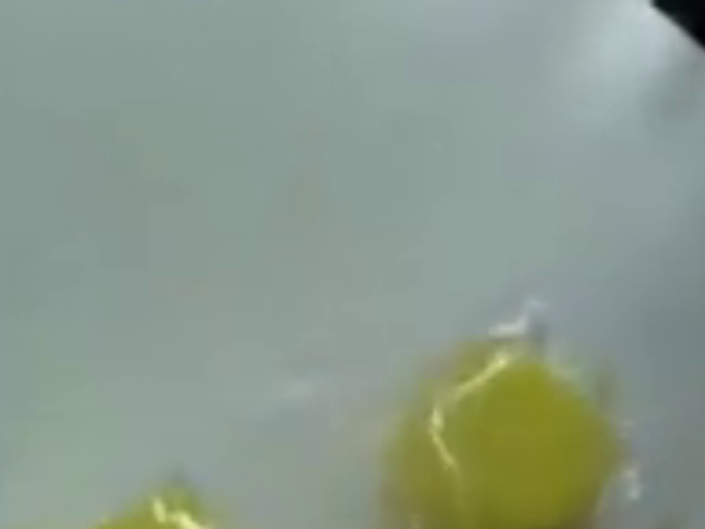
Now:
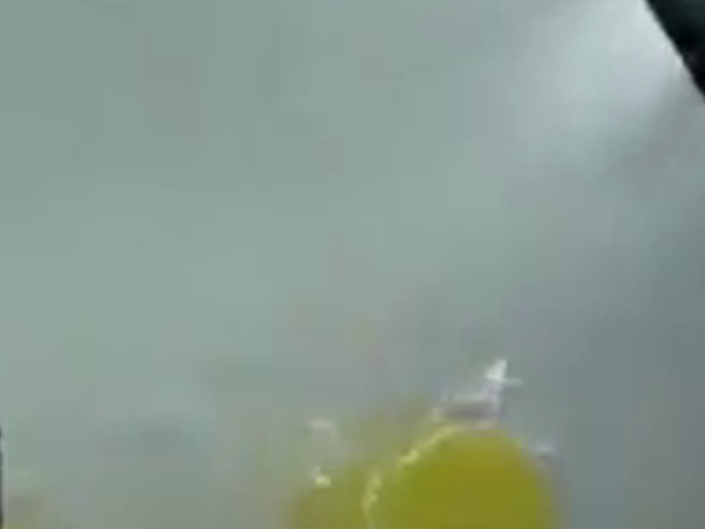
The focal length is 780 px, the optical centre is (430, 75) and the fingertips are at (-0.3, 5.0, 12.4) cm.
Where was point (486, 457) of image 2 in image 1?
[535, 374]
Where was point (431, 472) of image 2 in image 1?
[486, 395]
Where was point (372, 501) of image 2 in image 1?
[438, 429]
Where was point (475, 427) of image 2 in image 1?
[519, 353]
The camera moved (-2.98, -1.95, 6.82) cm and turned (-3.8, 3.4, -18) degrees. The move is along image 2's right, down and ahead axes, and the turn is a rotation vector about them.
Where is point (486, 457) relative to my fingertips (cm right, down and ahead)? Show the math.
In image 1: (535, 374)
Lens distortion: too large to triangulate
Estimated depth: about 21.9 cm
Right of the camera: about 1.7 cm
Down from the camera: about 11.7 cm
Offset = (right, down, depth) - fingertips = (1.7, 11.7, 21.9) - (-0.3, 5.0, 12.4) = (2.0, 6.7, 9.5) cm
If I closed now, would that point be between the fingertips? no
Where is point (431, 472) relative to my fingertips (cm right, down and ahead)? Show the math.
In image 1: (486, 395)
Lens distortion: too large to triangulate
Estimated depth: about 20.2 cm
Right of the camera: about 0.0 cm
Down from the camera: about 11.3 cm
Offset = (right, down, depth) - fingertips = (0.0, 11.3, 20.2) - (-0.3, 5.0, 12.4) = (0.3, 6.3, 7.8) cm
If I closed now, would that point be between the fingertips? no
